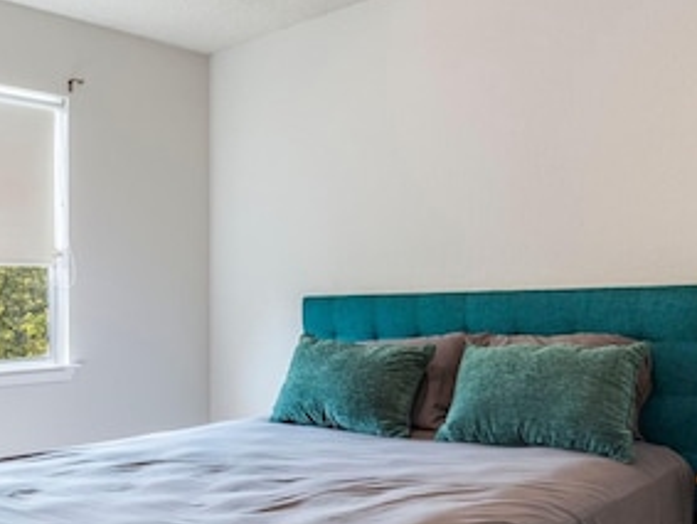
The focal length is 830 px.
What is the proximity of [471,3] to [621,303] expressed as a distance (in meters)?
1.37

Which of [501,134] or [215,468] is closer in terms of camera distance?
[215,468]

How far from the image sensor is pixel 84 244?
3889 mm

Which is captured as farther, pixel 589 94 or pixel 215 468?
pixel 589 94

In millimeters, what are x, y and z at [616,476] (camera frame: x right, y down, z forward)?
(730, 591, 2304)

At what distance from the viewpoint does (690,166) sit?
2.90 metres

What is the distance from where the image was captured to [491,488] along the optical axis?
80.3 inches

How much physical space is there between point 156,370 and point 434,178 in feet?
5.71

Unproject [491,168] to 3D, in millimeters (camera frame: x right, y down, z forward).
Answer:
(559, -366, 3374)

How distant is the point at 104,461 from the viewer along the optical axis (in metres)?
2.35

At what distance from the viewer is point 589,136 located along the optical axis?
312 centimetres

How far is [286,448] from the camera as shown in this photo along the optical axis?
2.61 meters

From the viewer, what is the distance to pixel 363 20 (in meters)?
3.83

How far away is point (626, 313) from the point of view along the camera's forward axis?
9.55 ft

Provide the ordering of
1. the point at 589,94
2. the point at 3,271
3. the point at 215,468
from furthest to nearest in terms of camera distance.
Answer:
1. the point at 3,271
2. the point at 589,94
3. the point at 215,468

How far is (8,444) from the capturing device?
3.55 metres

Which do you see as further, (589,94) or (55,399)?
(55,399)

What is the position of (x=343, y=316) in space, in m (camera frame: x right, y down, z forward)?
(-0.03, 0.25, 3.72)

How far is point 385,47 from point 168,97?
1248 millimetres

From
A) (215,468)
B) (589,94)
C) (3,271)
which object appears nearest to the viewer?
(215,468)

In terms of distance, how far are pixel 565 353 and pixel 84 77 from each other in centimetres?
261

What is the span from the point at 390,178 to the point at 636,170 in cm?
108

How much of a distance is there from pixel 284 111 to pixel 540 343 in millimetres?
1919
